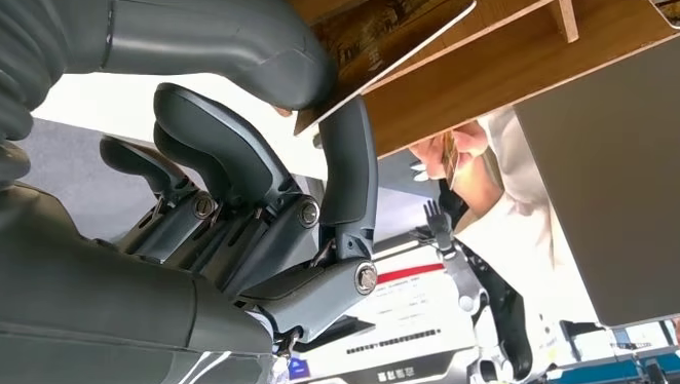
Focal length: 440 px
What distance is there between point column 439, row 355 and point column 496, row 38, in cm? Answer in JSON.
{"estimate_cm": 740}
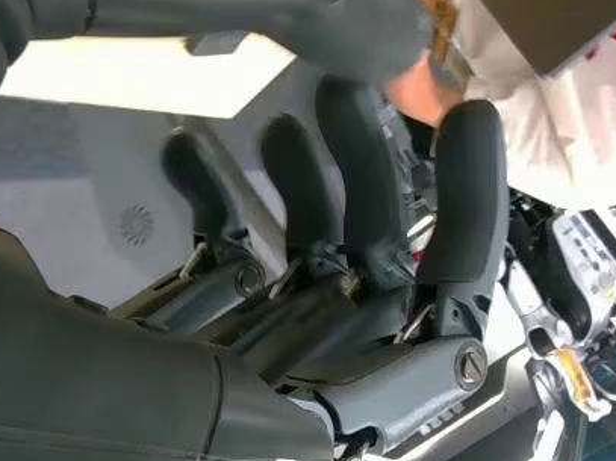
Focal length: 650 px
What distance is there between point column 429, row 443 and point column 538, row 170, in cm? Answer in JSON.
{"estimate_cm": 682}
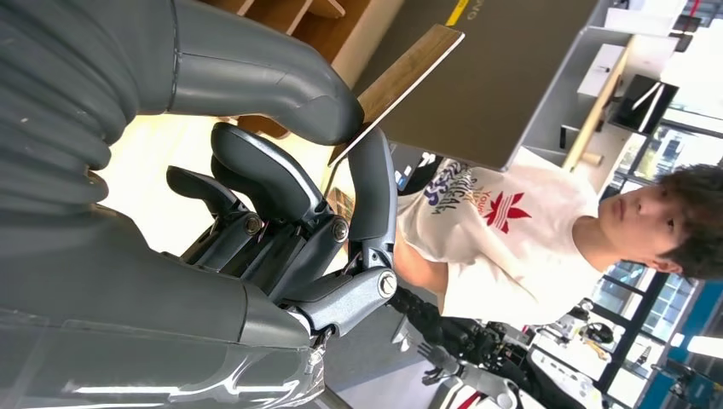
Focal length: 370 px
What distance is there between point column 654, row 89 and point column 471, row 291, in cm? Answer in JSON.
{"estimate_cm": 289}
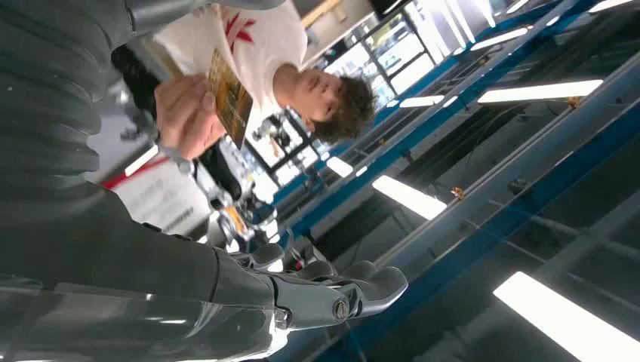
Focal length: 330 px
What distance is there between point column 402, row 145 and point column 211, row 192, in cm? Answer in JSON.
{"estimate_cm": 360}
